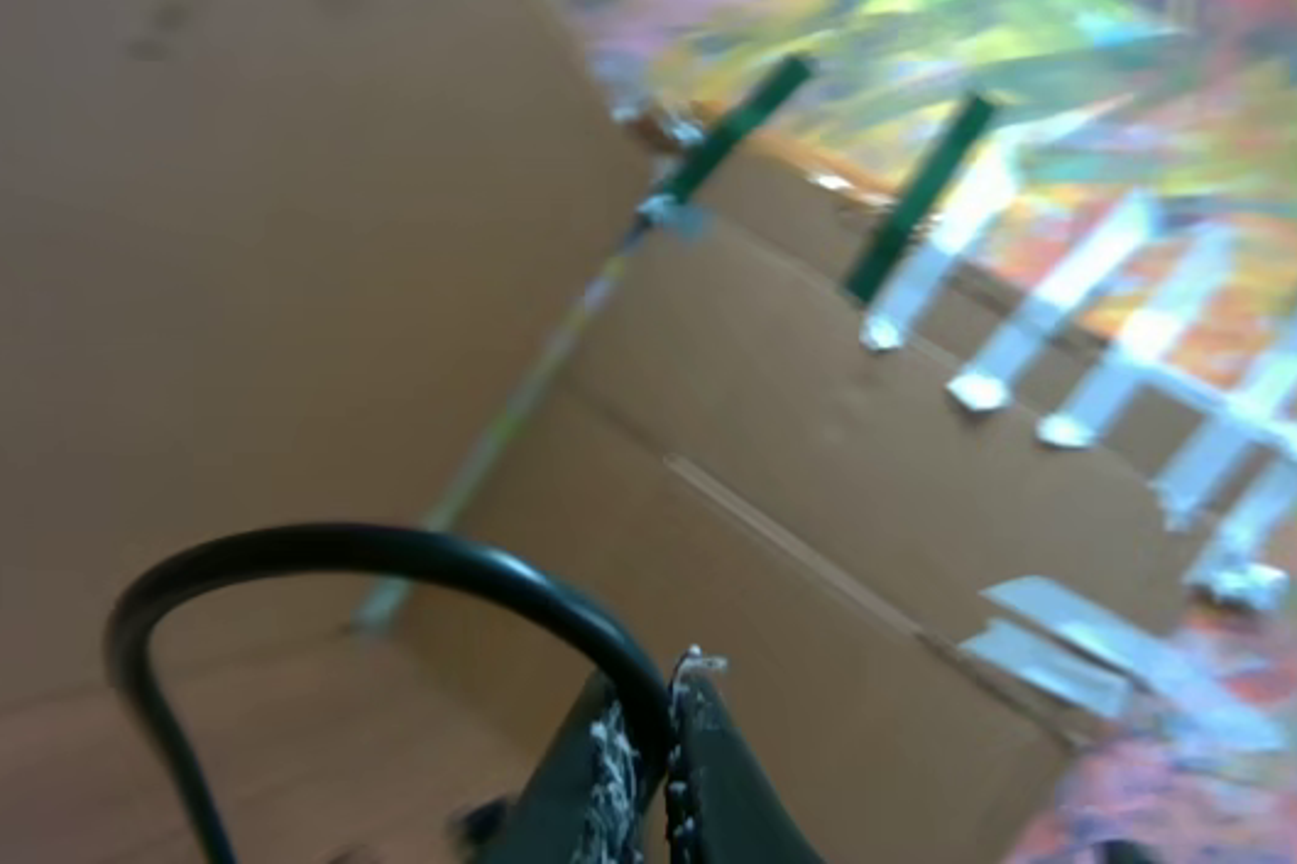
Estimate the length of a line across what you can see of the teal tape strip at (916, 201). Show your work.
Real span ≈ 30.5 cm
Endpoints: (854, 294), (985, 99)
Span in pixels = √((985 − 854)² + (294 − 99)²) = 235 px
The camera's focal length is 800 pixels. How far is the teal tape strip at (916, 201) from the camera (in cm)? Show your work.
Depth = focal length × real span / span in pixels = 800 × 30.5 / 235 = 103.8 cm
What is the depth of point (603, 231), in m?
1.048
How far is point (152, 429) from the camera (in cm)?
61.7
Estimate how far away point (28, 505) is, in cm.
56.5
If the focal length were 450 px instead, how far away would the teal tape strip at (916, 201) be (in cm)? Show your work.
Depth = focal length × real span / span in pixels = 450 × 30.5 / 235 = 58.4 cm
